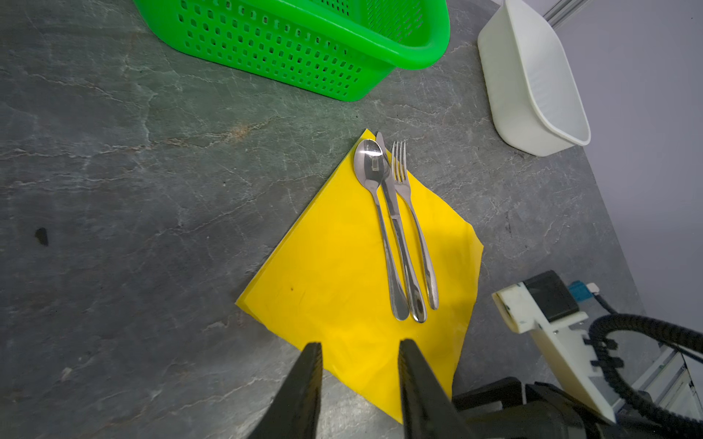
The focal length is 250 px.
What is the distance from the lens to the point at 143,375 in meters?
0.145

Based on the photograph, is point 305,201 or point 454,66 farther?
point 454,66

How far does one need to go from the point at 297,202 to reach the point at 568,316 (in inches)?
8.76

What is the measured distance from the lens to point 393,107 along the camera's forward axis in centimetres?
30.1

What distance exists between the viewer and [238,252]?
0.184 metres

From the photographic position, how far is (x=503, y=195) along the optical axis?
13.98 inches

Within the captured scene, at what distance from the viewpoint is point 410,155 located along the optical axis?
0.292 metres

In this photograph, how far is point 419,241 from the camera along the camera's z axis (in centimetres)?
25.6

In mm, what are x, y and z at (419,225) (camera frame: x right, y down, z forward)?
(66, 10, 259)

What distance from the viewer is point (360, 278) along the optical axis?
21.9 cm

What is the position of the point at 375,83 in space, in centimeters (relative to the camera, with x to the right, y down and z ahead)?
(1.8, -11.8, 23.5)

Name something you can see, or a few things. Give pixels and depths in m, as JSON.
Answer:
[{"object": "round-bowled spoon", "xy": [385, 235], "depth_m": 0.240}]

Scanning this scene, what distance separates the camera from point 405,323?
22.7 centimetres

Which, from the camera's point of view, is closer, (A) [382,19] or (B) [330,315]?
(B) [330,315]

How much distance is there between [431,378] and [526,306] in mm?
156

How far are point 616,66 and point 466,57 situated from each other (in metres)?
0.403

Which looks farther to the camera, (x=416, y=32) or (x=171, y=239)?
(x=416, y=32)

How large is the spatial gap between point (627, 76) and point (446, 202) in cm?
57.5
